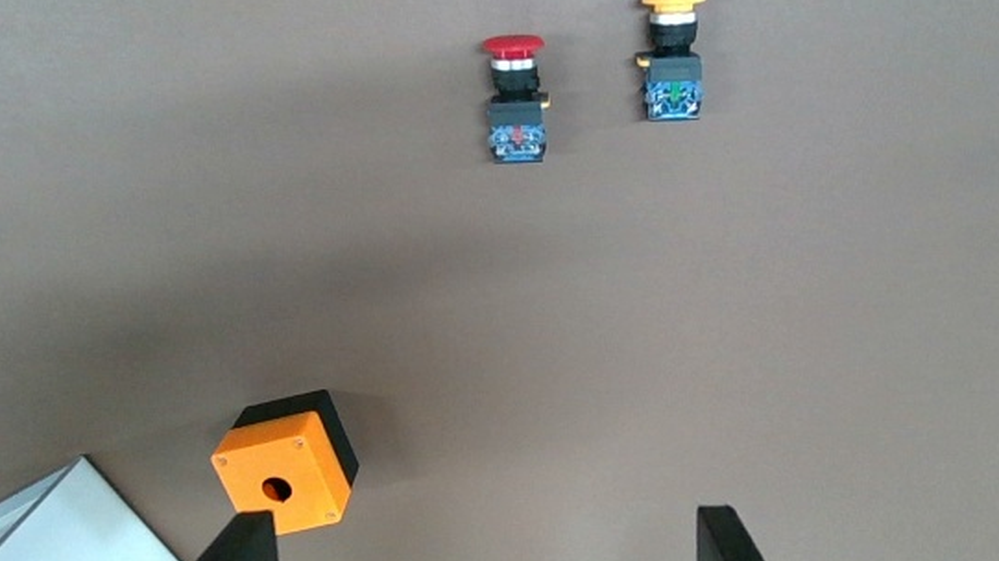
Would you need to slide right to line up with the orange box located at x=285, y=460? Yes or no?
No
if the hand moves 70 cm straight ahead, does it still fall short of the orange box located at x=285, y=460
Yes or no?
No
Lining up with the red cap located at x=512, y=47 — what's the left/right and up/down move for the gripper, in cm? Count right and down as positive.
0.1, -15.7
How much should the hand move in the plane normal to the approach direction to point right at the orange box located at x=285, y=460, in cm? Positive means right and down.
-16.0, 11.8
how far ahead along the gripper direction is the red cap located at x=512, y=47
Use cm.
28.7
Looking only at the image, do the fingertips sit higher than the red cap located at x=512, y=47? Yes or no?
No
